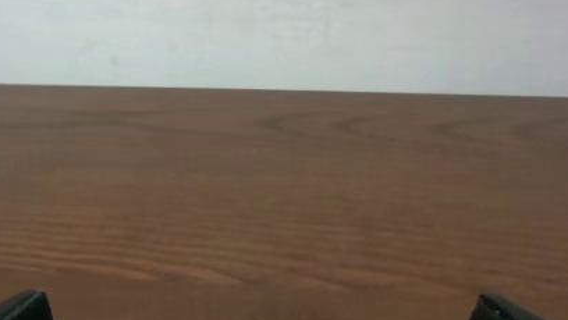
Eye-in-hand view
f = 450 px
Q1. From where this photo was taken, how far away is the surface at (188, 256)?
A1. 345 mm.

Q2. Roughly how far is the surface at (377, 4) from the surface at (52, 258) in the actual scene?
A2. 477 mm.

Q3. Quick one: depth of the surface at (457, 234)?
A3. 376 mm.

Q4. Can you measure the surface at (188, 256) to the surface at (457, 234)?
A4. 216 mm.

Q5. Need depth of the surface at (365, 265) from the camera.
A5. 343 mm.

